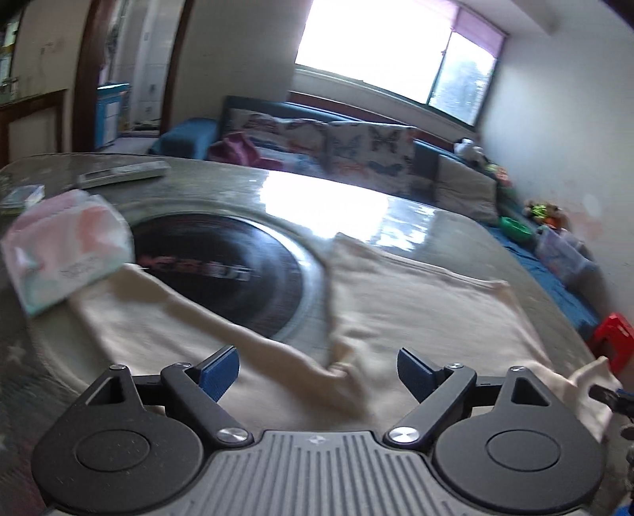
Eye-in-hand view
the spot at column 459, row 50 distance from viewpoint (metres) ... 2.1
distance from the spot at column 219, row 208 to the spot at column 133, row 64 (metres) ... 4.0
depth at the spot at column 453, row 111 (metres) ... 2.5
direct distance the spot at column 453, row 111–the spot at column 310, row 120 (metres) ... 1.9
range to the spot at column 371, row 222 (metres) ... 0.5
